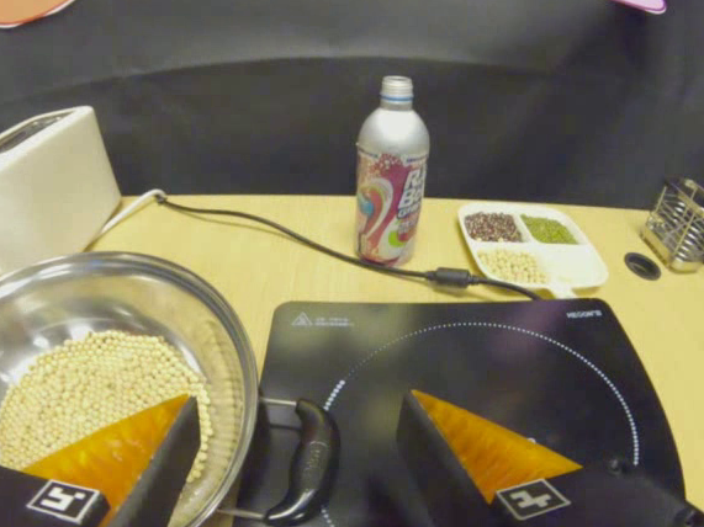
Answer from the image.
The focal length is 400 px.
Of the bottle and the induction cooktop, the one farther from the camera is the bottle.
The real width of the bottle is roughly 64 mm.
